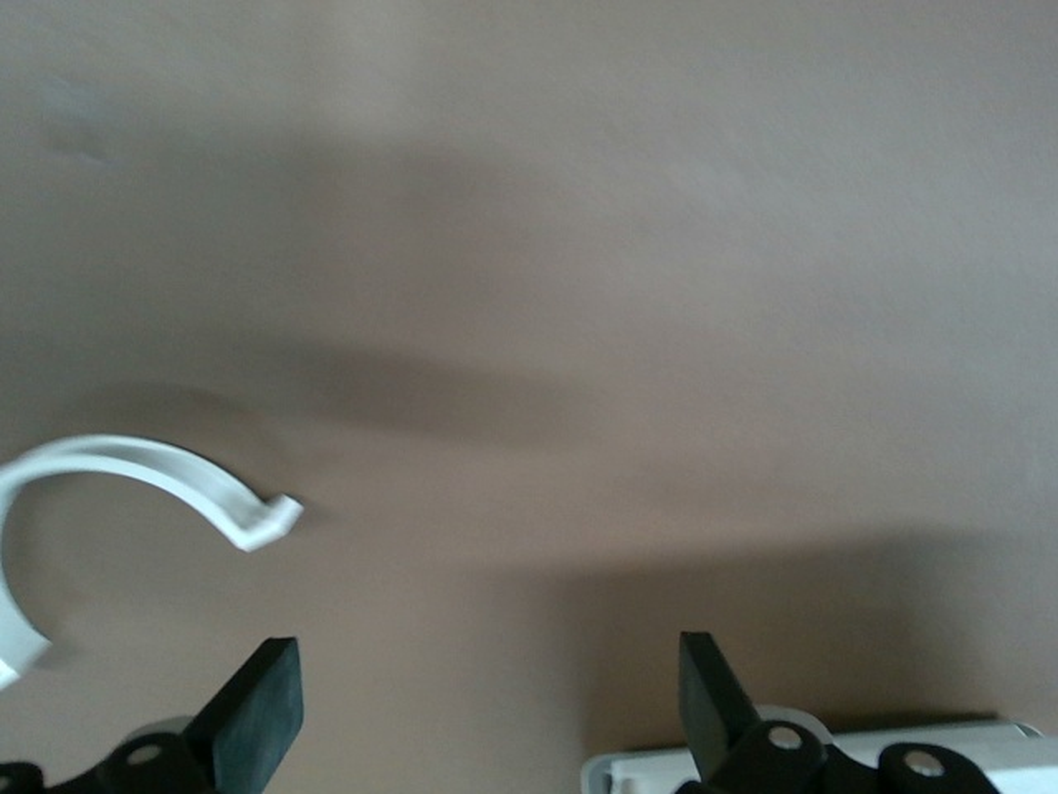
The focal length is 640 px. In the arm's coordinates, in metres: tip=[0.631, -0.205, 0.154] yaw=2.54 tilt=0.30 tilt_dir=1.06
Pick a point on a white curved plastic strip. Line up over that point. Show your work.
White curved plastic strip: pixel (252, 521)
Where the gripper would land: (502, 408)
Offset right in the image ~ -0.125 m
Offset up in the image ~ -0.051 m
Image right, in the arm's axes = (cos(yaw), sin(yaw)) = (cos(2.54), sin(2.54)) = (-0.824, 0.566)
Image up, in the arm's axes = (-sin(yaw), cos(yaw)) = (-0.566, -0.824)
Move = offset right * image right + offset up * image up = -0.125 * (-0.824, 0.566) + (-0.051) * (-0.566, -0.824) = (0.132, -0.029) m
Goal = tip + move = (0.631, -0.205) + (0.132, -0.029) = (0.763, -0.234) m
Length of the move = sqrt(0.132**2 + (-0.029)**2) = 0.135 m
Already lined up (within 0.02 m)? 0.135 >= 0.02, so no
